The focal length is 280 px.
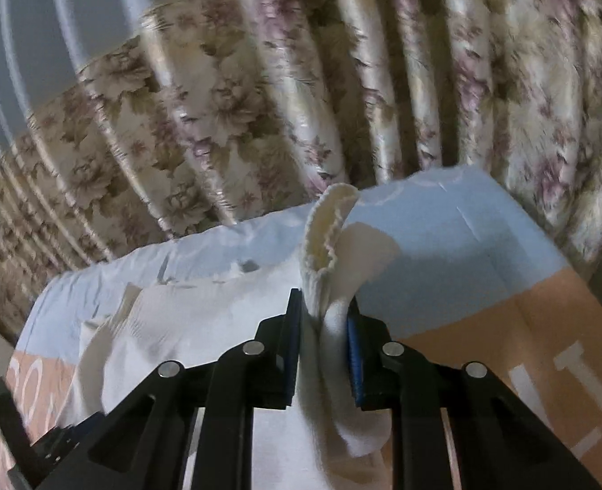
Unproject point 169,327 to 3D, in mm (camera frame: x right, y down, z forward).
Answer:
(-151, 95, 281)

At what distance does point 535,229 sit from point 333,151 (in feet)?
1.19

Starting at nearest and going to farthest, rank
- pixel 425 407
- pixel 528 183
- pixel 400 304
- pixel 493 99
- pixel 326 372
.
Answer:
pixel 425 407 < pixel 326 372 < pixel 400 304 < pixel 493 99 < pixel 528 183

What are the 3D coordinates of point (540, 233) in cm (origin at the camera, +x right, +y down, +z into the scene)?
(27.1, -0.8, 22.5)

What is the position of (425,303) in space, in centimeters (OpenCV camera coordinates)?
(11.3, 5.5, 23.0)

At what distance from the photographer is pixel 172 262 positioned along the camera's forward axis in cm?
39.0

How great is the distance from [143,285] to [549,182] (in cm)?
75.7

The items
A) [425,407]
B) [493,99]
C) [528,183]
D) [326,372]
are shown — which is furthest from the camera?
[528,183]

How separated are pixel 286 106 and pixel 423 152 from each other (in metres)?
0.27

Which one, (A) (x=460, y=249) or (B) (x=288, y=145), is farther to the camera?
(B) (x=288, y=145)

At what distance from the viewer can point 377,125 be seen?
0.44m

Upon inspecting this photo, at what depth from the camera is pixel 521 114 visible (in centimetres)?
37.5

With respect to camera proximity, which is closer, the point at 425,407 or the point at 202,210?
the point at 425,407

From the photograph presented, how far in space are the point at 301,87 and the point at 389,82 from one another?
149mm

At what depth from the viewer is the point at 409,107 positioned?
43.2 cm

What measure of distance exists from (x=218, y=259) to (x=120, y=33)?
21.34 inches

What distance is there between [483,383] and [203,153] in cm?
51.6

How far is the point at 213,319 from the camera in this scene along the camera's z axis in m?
0.27

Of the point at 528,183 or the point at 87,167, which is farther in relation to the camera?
the point at 87,167

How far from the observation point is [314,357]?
10.9 cm

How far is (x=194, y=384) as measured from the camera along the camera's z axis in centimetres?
6.9

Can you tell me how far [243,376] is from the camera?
6.7 centimetres

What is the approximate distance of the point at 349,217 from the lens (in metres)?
0.34
